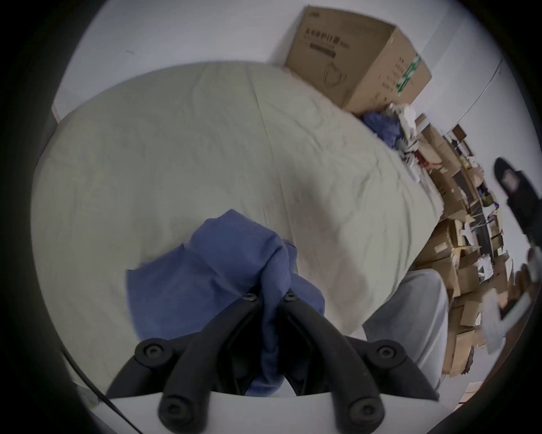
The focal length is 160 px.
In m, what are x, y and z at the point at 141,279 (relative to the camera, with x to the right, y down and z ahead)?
(-0.168, 0.081, 0.152)

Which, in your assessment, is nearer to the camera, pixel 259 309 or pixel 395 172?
pixel 259 309

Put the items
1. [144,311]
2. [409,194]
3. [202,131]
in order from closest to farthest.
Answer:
1. [144,311]
2. [202,131]
3. [409,194]

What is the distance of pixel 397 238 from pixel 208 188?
42.1 centimetres

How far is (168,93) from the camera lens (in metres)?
0.33

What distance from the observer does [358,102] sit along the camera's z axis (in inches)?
20.44

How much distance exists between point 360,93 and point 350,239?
64.0 cm

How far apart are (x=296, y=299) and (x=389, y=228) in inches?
13.64

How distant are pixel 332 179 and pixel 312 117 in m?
0.25

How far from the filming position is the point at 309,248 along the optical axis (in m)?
0.24

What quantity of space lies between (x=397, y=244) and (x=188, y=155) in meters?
0.48

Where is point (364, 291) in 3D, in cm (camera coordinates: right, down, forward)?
(16.4, 13.0, 23.1)

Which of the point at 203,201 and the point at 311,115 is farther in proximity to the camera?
the point at 311,115

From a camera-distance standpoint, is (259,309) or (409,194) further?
(409,194)

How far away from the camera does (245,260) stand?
0.354 ft

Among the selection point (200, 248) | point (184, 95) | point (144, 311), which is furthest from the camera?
point (184, 95)

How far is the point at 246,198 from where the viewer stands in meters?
0.25

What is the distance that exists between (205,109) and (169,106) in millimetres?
117

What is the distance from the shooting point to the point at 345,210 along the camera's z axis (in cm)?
29.1

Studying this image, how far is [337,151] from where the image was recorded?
0.37m

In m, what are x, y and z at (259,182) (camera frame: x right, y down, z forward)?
(-0.021, -0.060, 0.267)

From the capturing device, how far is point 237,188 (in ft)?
0.83

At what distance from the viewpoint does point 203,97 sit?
13.75 inches
